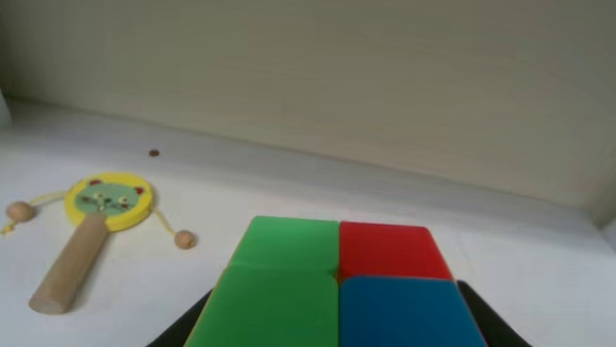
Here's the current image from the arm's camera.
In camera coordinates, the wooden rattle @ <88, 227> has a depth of 21.4 cm.
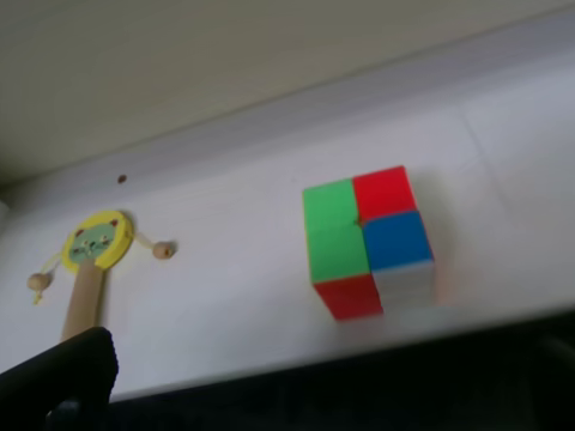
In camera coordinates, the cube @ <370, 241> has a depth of 17.1 cm.
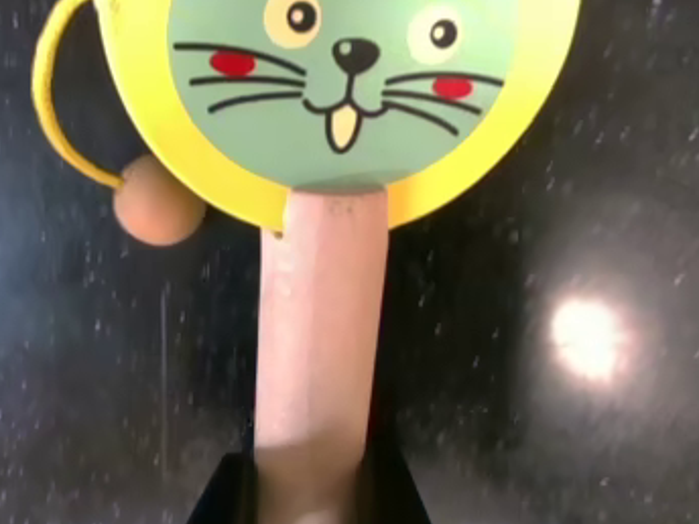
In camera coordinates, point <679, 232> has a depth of 8.8 cm.
